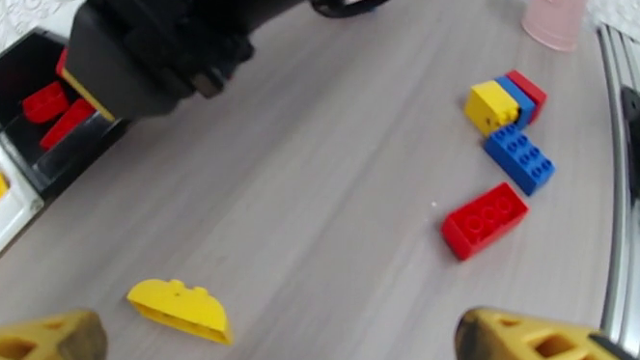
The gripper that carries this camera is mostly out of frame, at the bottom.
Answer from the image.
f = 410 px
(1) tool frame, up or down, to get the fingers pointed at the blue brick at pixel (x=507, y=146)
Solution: down
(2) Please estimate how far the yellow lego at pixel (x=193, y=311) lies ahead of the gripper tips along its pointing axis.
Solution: 8.8 centimeters
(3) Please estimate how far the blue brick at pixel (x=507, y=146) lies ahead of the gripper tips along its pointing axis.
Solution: 20.3 centimeters
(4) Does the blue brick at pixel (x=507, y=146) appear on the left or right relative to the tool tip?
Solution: right
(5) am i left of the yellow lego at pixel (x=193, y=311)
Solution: no
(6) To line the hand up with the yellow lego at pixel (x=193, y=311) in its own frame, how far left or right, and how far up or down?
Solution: 4.7 centimeters to the left, then 9.8 centimeters down
